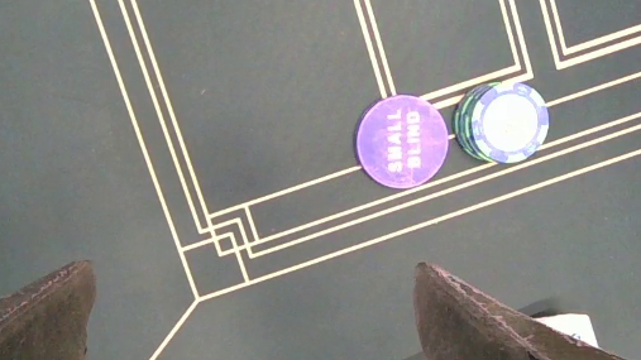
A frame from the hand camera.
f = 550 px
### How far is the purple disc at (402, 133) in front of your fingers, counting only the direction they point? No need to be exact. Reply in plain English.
Ignoring sideways offset, the purple disc at (402, 133) is ahead of the fingertips along the tool axis by 0.12 metres.

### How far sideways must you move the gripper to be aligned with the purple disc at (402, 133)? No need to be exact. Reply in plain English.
Lining my fingers up with the purple disc at (402, 133) takes a sideways move of 0.07 metres right.

